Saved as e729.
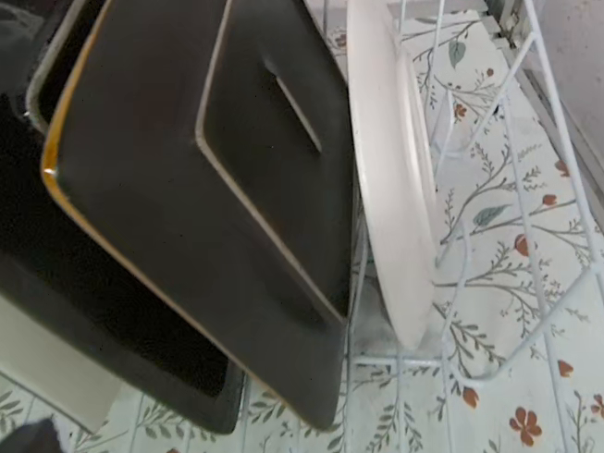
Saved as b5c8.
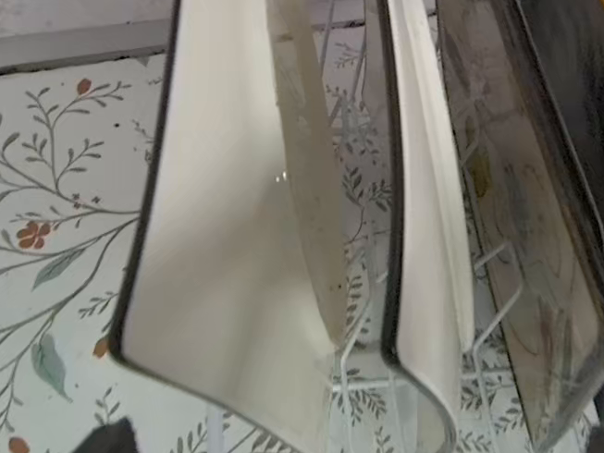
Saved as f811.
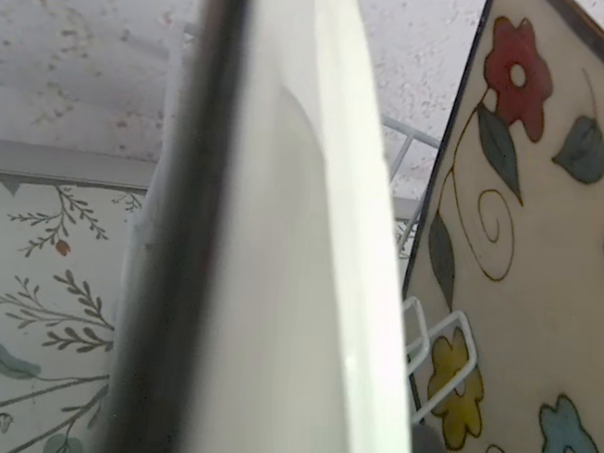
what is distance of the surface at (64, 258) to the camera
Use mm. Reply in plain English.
I'd say 302 mm.
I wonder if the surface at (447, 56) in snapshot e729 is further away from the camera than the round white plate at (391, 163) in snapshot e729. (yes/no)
Yes
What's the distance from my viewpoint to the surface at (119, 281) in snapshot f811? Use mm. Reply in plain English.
About 310 mm.
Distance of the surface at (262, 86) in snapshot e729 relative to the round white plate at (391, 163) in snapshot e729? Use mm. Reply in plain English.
Close to 61 mm.
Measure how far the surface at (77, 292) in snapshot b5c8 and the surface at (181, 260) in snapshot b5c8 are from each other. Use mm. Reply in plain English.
Somewhere around 229 mm.
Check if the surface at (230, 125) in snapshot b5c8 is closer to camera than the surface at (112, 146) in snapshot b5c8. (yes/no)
Yes
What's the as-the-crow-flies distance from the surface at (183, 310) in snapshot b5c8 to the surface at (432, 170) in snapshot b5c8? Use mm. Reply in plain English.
Around 71 mm.
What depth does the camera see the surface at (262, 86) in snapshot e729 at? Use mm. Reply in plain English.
252 mm or so.
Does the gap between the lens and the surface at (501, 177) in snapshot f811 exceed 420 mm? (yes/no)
No
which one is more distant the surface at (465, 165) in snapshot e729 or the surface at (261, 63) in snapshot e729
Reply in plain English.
The surface at (465, 165) in snapshot e729 sits farther back.
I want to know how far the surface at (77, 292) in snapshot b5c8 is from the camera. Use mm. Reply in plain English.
346 mm, roughly.
